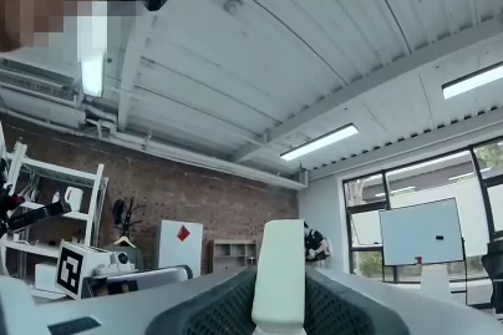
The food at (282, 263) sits 4 in from the camera.
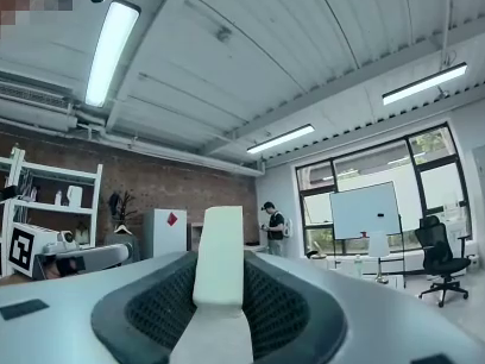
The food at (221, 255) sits 4 in from the camera.
